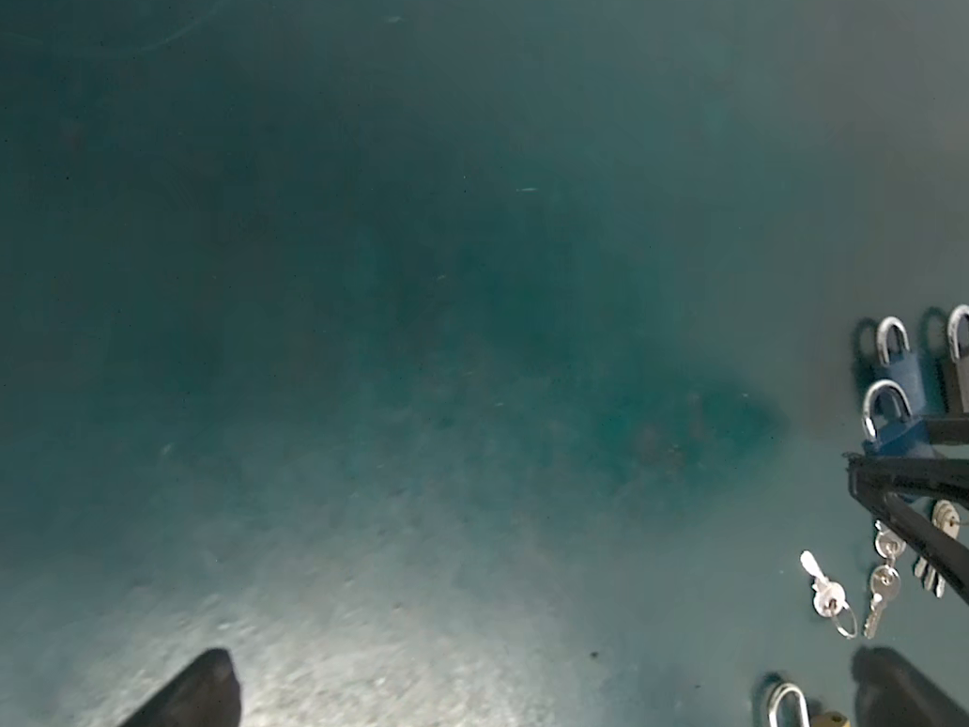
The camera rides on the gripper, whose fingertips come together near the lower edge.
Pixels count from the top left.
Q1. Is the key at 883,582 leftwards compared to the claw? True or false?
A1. False.

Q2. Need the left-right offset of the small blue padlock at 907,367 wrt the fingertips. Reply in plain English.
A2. To be in line with the small blue padlock at 907,367, the fingertips should slide 6.7 in right.

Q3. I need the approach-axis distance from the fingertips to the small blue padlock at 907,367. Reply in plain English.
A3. Measured along the approach axis, the fingertips are short of the small blue padlock at 907,367 by 7.4 in.

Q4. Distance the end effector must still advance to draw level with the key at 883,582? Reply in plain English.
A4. The along-axis distance from the fingertips to the key at 883,582 works out to 5.7 in.

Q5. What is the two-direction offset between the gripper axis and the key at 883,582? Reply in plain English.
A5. Aligning the claw with the key at 883,582 in gripper coordinates takes 6.2 in right and 5.4 in down.

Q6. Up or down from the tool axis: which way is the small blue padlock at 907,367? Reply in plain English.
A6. For pointing at the small blue padlock at 907,367, the required vertical shift in the tool frame is down.

